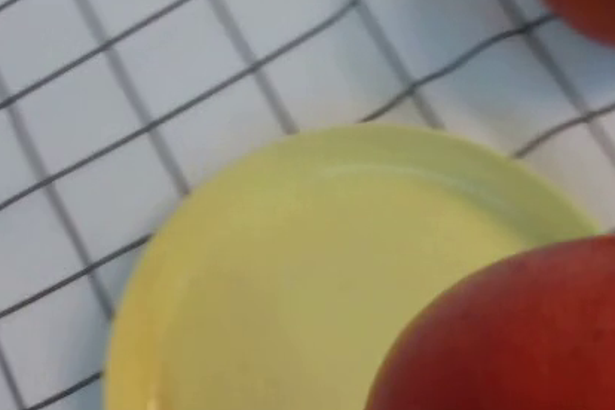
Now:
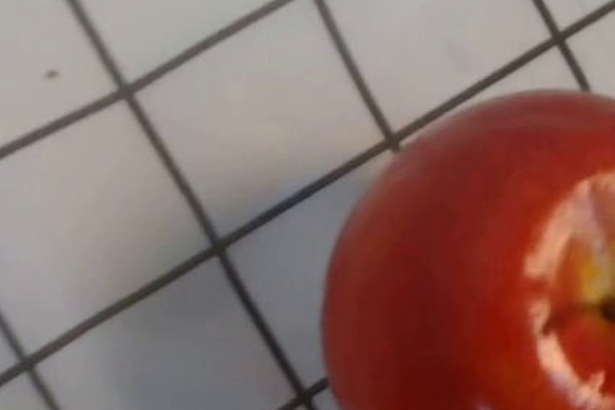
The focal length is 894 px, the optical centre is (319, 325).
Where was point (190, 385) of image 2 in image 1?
[474, 17]
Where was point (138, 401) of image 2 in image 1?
[440, 27]
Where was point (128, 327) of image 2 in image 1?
out of view
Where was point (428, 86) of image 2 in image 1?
out of view
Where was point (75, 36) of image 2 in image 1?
out of view
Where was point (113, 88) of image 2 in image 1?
out of view
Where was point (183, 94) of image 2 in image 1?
out of view
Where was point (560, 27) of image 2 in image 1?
out of view
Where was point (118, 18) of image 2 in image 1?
out of view
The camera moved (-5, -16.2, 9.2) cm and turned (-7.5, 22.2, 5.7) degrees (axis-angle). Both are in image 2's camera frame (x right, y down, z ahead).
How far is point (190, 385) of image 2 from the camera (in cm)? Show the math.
In image 1: (474, 17)
Lens distortion: small
With the camera's turn undone = (474, 17) rotated by (7.5, -22.2, -5.7) degrees = (81, -125)
Disparity in y = -125 − 385 = -510 px
Pixels from centre = -125 − 325 = -450 px
Depth = (focal length × move down − pixels from centre × move ahead) / disparity = (894 × (-16.2) − (-450) × 9.2) / (-510) = (-14482.8 − (-4140)) / (-510) = -10342.8 / (-510) = 20.3 cm
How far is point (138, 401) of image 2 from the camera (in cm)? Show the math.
In image 1: (440, 27)
Lens distortion: small
With the camera's turn undone = (440, 27) rotated by (7.5, -22.2, -5.7) degrees = (45, -116)
Disparity in y = -116 − 401 = -517 px
Pixels from centre = -116 − 325 = -441 px
Depth = (focal length × move down − pixels from centre × move ahead) / disparity = (894 × (-16.2) − (-441) × 9.2) / (-517) = (-14482.8 − (-4057.2)) / (-517) = -10425.6 / (-517) = 20.2 cm
